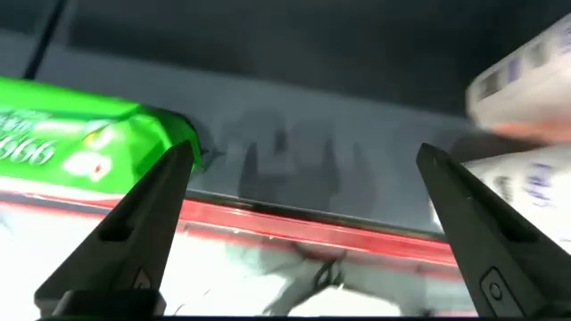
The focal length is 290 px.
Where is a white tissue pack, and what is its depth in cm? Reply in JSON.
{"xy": [526, 178], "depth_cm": 19.5}
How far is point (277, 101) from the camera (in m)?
0.317
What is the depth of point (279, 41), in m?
0.336
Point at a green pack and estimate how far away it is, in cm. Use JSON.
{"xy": [72, 146], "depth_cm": 19.0}
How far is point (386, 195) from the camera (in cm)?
29.8
